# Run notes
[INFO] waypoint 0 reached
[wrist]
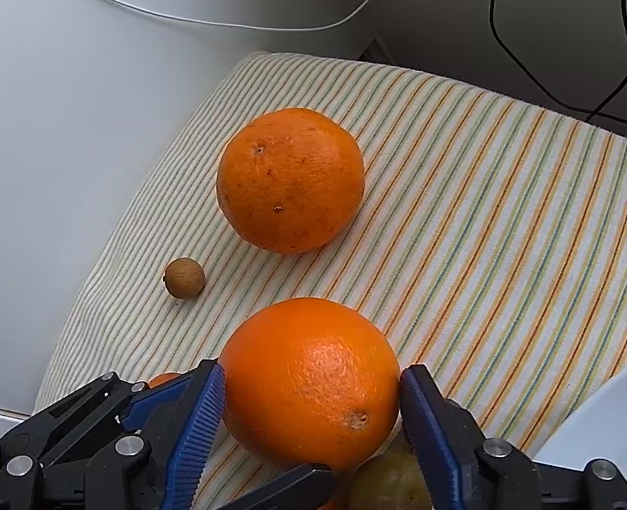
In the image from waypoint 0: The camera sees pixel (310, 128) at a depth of 0.168 meters.
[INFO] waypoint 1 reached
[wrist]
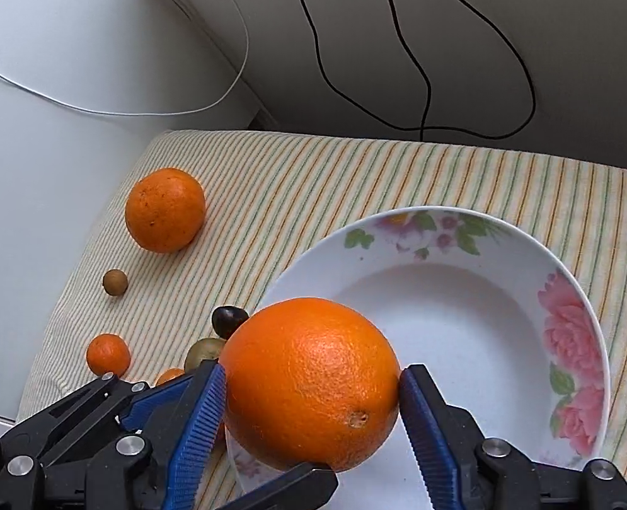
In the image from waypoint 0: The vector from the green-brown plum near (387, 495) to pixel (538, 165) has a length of 0.152 meters.
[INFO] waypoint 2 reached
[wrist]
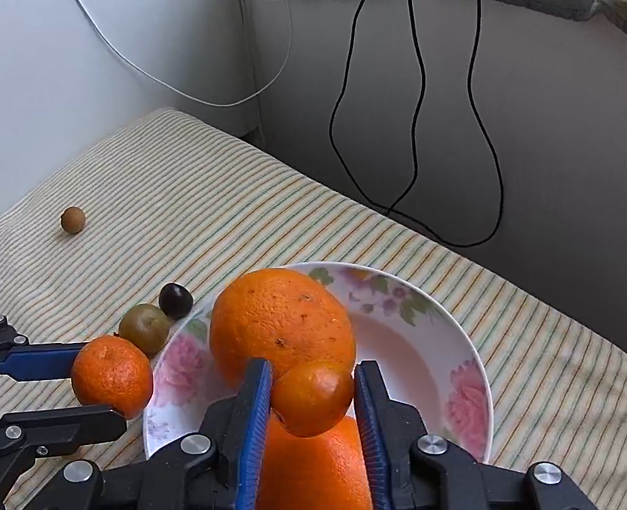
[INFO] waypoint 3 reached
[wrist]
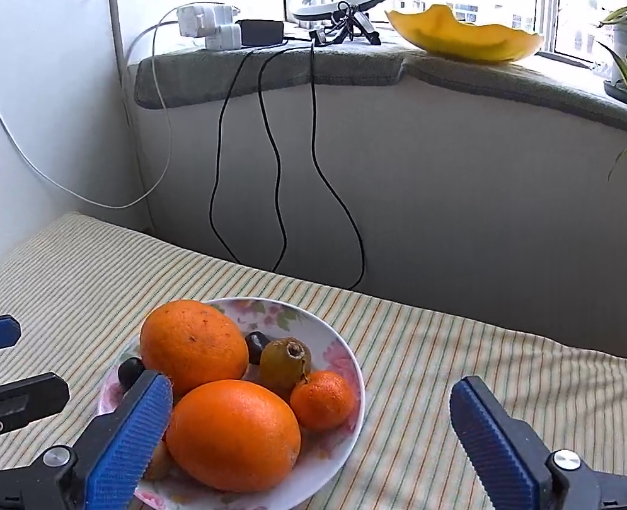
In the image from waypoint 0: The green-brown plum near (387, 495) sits 0.112 meters from the camera.
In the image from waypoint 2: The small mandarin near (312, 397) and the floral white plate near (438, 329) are 0.114 meters apart.
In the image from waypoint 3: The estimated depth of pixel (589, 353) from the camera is 0.266 meters.
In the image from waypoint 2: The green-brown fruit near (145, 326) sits 0.226 meters from the camera.
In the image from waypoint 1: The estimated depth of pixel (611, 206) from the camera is 0.164 meters.
